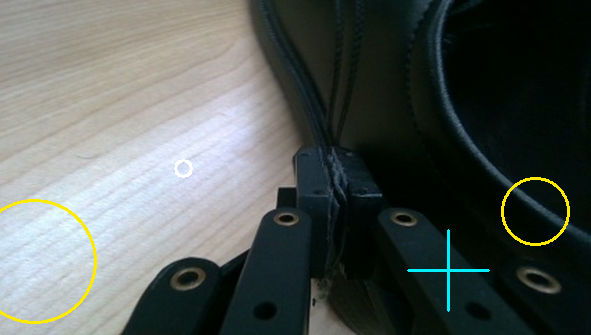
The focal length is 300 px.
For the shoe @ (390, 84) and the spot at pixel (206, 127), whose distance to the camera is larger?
spot at pixel (206, 127)
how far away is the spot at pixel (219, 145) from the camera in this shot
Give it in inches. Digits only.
5.3
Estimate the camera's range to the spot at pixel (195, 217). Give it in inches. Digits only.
4.8
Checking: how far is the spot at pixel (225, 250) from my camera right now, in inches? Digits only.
4.8
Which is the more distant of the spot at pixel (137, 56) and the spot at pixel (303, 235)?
spot at pixel (137, 56)
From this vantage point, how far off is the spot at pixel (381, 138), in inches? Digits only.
3.6
